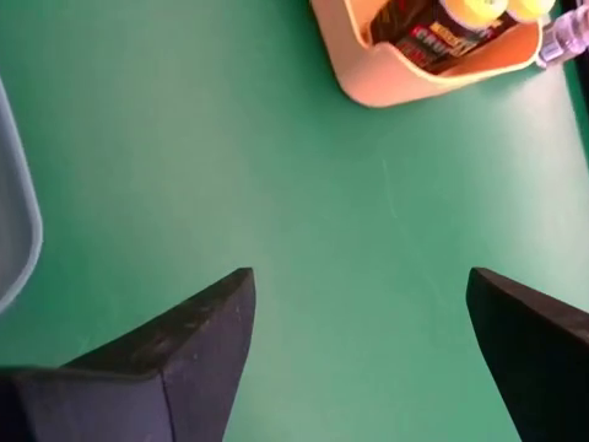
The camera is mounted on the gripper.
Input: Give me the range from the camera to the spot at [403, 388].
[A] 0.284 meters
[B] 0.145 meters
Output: [A]
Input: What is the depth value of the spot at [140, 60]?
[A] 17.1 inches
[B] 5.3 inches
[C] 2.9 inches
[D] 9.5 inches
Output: [D]
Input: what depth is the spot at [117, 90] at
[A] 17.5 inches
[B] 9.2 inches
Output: [B]
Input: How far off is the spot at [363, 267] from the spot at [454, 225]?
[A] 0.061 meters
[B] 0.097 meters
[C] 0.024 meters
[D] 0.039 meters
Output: [B]
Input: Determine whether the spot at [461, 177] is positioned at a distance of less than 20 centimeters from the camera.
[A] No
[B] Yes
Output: [A]
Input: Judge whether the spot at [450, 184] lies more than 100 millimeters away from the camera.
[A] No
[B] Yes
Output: [B]
